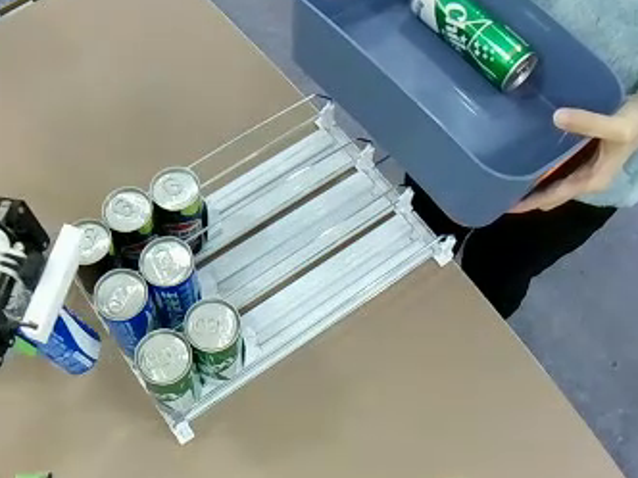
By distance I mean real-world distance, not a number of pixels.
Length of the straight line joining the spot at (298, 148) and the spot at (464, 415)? 14.9 inches or so.
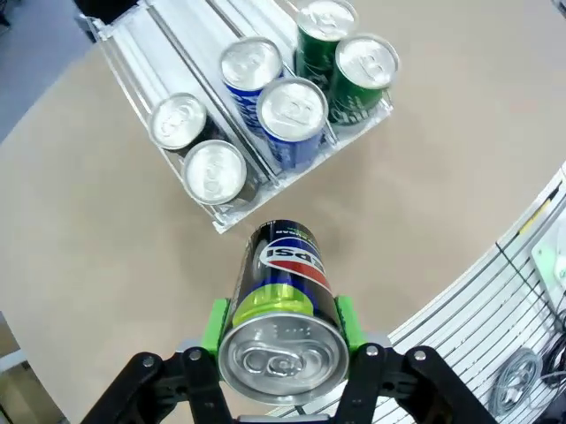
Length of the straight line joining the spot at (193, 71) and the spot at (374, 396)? 16.1 inches or so.
